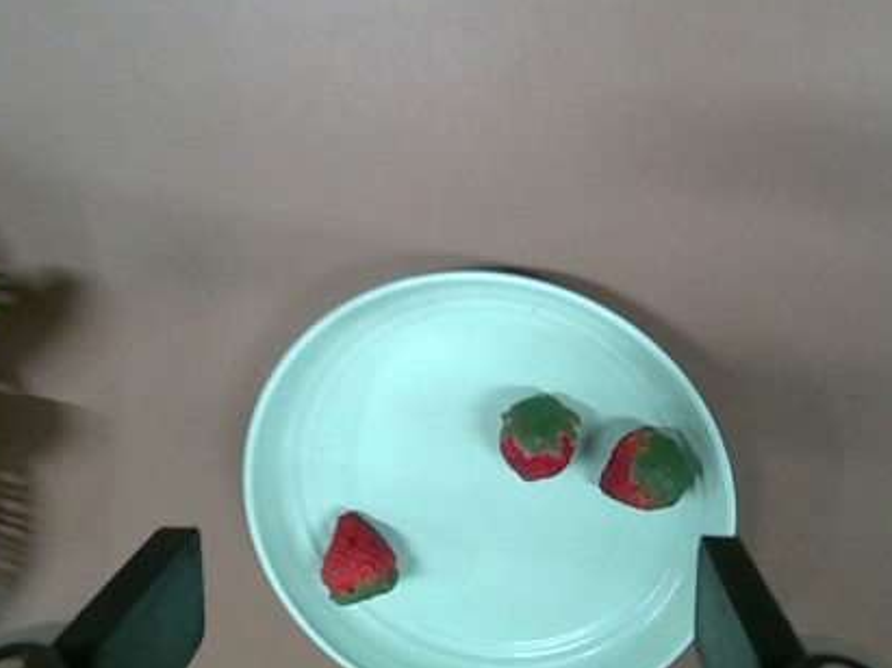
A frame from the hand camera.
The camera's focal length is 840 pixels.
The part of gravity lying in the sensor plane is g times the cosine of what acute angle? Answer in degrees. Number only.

68

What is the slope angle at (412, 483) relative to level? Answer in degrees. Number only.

1

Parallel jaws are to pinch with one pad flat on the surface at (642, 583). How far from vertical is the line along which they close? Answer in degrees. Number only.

22

